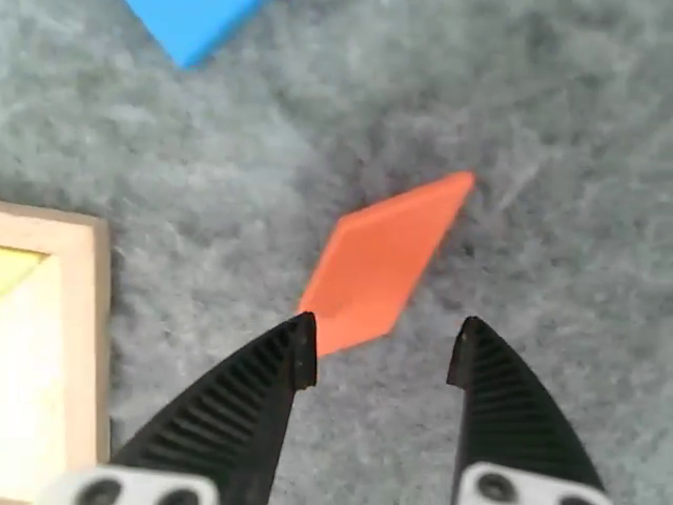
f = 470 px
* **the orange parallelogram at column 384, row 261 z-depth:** 12.7 centimetres
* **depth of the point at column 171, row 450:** 8.1 centimetres
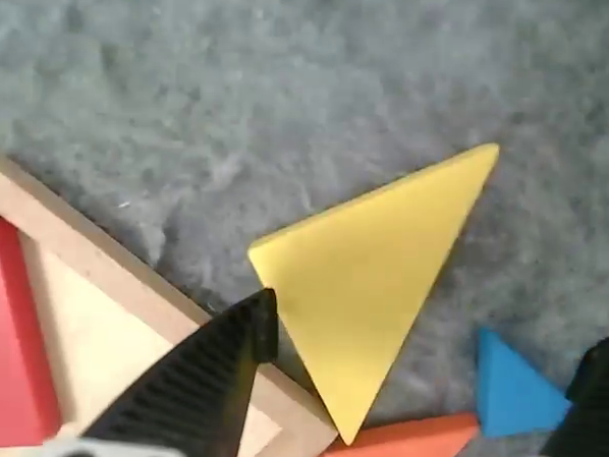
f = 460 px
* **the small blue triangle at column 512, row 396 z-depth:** 13.6 centimetres
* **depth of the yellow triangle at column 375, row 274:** 12.7 centimetres
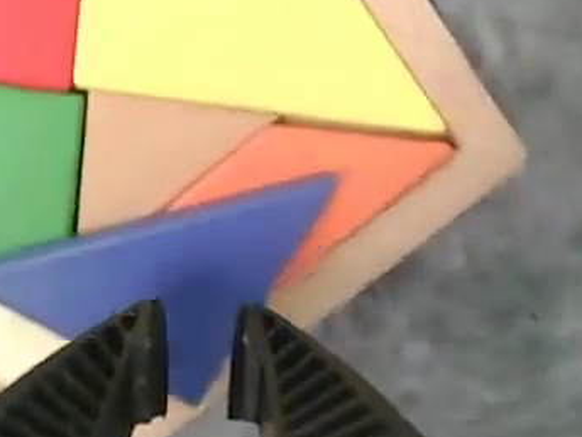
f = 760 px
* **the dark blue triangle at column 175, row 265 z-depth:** 13.9 centimetres
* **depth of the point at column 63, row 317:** 13.9 centimetres
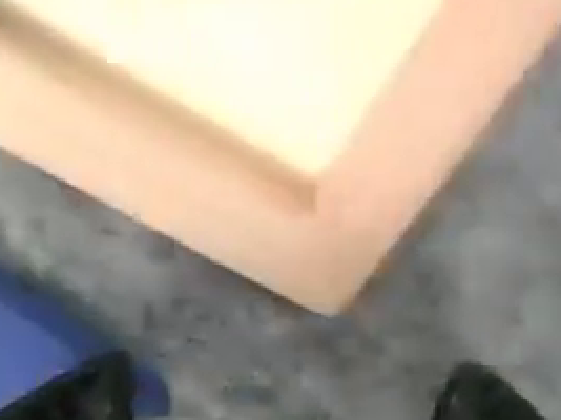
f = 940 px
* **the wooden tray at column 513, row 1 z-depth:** 10.1 centimetres
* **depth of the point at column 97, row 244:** 11.7 centimetres
